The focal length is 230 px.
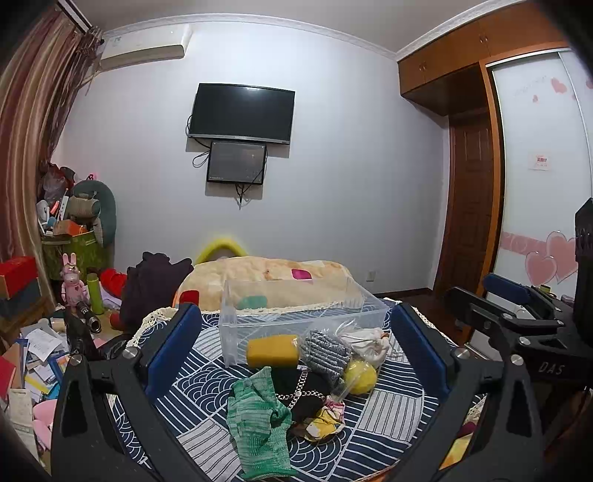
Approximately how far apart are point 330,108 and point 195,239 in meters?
1.469

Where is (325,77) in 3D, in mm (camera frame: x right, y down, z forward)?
(242, -1356, 1544)

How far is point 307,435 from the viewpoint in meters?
0.166

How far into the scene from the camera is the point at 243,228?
1635 mm

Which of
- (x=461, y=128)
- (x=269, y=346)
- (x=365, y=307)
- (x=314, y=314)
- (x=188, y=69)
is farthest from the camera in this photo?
(x=461, y=128)

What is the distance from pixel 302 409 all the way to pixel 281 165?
1604 mm

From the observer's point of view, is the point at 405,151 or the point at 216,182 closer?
the point at 216,182

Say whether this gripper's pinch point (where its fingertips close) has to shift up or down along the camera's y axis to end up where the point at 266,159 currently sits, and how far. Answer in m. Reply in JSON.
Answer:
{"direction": "up", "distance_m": 0.616}

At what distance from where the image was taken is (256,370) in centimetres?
27.8

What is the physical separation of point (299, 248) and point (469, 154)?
1928 mm

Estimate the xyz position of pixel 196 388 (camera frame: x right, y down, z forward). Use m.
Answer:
(-0.129, 0.191, 0.226)

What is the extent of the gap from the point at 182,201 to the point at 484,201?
254.0 centimetres

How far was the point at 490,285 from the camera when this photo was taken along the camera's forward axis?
0.164 m

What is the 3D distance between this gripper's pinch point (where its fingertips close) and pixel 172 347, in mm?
75

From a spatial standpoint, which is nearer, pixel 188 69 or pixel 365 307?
pixel 365 307

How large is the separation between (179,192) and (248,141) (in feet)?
2.013

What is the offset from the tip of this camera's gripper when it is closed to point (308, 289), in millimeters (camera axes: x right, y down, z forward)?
(24, 68, 330)

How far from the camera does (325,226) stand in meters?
1.798

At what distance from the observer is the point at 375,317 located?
0.320 m

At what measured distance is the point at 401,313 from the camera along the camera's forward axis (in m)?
0.101

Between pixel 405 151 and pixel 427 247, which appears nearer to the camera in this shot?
pixel 405 151

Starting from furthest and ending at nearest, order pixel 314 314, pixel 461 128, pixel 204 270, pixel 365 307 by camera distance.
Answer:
1. pixel 461 128
2. pixel 204 270
3. pixel 314 314
4. pixel 365 307

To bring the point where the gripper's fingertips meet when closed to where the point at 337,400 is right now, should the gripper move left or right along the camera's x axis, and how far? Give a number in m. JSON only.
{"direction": "right", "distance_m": 0.046}

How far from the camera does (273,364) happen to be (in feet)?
0.809

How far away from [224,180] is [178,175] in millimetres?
361

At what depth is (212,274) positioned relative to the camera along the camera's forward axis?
0.804 m

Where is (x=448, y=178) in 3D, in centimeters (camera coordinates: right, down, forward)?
(163.0, -65.9, 200.1)
